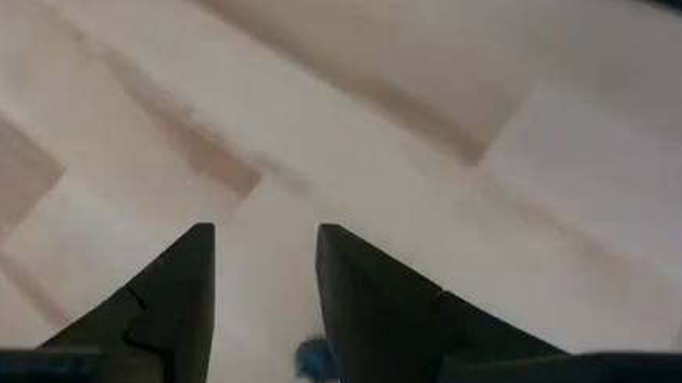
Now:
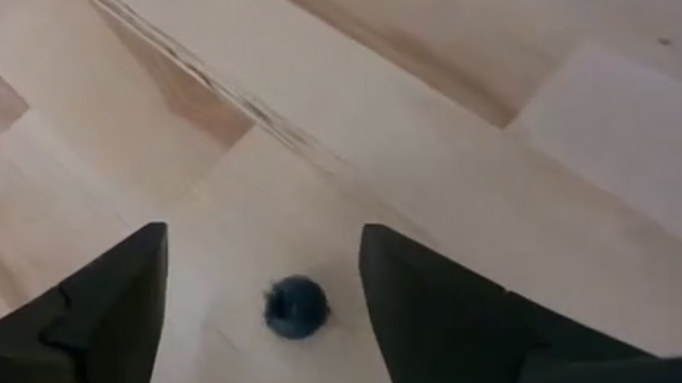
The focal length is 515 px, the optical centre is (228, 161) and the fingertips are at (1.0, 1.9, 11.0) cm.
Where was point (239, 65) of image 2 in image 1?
[244, 121]
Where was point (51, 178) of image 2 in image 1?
[94, 234]
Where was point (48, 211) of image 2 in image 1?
[96, 264]
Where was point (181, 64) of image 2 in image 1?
[192, 123]
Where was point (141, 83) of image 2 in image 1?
[160, 142]
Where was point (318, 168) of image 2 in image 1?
[320, 212]
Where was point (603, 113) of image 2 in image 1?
[557, 147]
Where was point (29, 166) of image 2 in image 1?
[73, 225]
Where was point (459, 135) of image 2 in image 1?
[437, 175]
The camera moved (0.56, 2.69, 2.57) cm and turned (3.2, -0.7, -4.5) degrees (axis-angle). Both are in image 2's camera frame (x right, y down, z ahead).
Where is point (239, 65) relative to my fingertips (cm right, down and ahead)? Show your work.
In image 1: (244, 121)
Lens distortion: small
With the camera's turn undone = (244, 121) rotated by (-3.2, 0.7, 4.5) degrees = (252, 151)
Shift in y = 151 - 65 = 86 px
Pixels from centre = 151 - 161 = -10 px
Depth = (focal length * move down - pixels from centre * move ahead) / shift = (515 * 2.69 - (-10) * 2.57) / 86 = (1385.35 - (-25.7)) / 86 = 1411.05 / 86 = 16.4 cm
Right of the camera = (x - centre x) * depth / focal length = (239 - 228) * 16.4 / 515 = 0.4 cm
Down from the camera = (y - centre y) * depth / focal length = (65 - 161) * 16.4 / 515 = -3.1 cm
From the fingertips = (right, down, depth) - fingertips = (0.4, -3.1, 16.4) - (1.0, 1.9, 11.0) = (-0.6, -5.0, 5.4) cm
If I closed now, would that point be between the fingertips? no
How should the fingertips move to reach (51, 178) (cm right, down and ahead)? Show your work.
In image 1: (94, 234)
Lens distortion: small
With the camera's turn undone = (94, 234) rotated by (-3.2, 0.7, 4.5) degrees = (93, 253)
Shift in y = 253 - 178 = 75 px
Pixels from centre = 253 - 161 = 92 px
Depth = (focal length * move down - pixels from centre * move ahead) / shift = (515 * 2.69 - 92 * 2.57) / 75 = (1385.35 - 236.44) / 75 = 1148.91 / 75 = 15.3 cm
Right of the camera = (x - centre x) * depth / focal length = (51 - 228) * 15.3 / 515 = -5.3 cm
Down from the camera = (y - centre y) * depth / focal length = (178 - 161) * 15.3 / 515 = 0.5 cm
From the fingertips = (right, down, depth) - fingertips = (-5.3, 0.5, 15.3) - (1.0, 1.9, 11.0) = (-6.3, -1.4, 4.3) cm
If I closed now, would that point be between the fingertips? no
